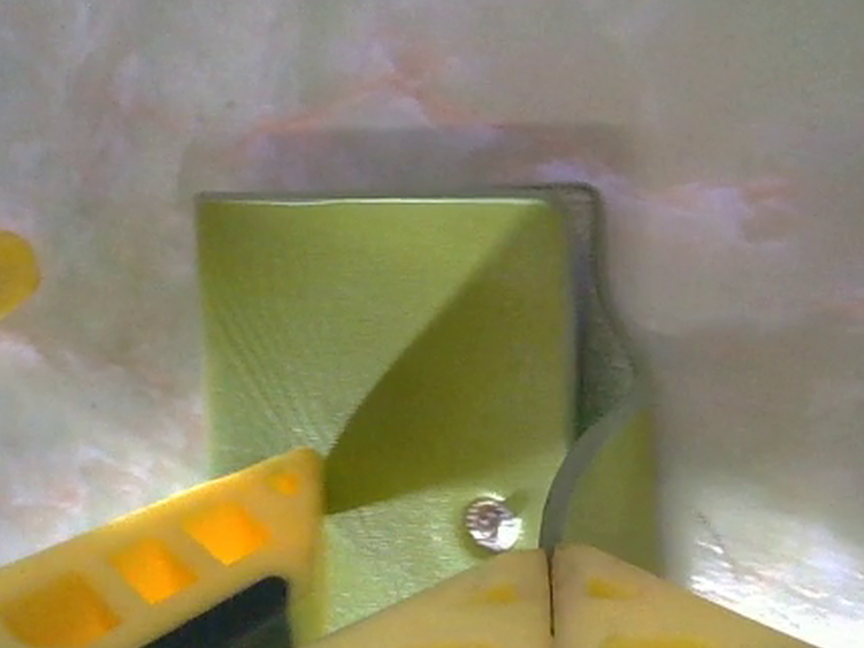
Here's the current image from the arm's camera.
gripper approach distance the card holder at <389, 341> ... 4.3 centimetres.
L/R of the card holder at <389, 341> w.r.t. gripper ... Left.
